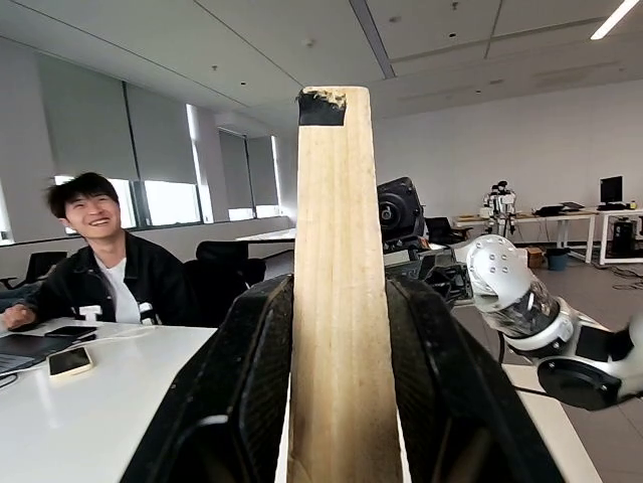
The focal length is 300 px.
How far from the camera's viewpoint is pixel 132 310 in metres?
1.022

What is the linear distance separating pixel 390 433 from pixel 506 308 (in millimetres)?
252

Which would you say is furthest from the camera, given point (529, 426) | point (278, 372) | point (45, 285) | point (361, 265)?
point (45, 285)

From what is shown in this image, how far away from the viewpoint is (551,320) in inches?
11.50

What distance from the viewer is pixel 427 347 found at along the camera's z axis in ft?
0.197

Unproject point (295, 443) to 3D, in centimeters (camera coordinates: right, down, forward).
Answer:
(-0.9, 4.5, 7.6)

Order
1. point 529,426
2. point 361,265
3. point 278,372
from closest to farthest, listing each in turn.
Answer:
point 529,426
point 278,372
point 361,265

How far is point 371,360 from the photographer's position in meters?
0.082

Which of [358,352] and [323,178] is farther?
[323,178]

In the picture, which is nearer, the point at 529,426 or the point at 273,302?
the point at 529,426

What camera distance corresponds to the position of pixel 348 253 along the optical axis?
0.095 m

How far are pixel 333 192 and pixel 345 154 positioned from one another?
1.7 centimetres

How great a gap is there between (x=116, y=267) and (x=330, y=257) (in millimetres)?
1172

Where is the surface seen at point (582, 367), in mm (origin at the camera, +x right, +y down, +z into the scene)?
(233, 98, 282)

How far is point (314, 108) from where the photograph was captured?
0.382ft

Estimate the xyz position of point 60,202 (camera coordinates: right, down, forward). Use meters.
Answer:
(-0.807, -0.176, 0.910)

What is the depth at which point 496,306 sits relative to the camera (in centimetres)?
28.1

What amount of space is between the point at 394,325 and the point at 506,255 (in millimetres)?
244

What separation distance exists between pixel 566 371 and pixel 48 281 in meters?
1.397

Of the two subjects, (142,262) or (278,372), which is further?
(142,262)

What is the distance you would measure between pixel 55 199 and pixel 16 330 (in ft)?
1.386

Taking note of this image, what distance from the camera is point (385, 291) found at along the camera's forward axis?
91 mm

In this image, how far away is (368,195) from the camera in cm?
10.4
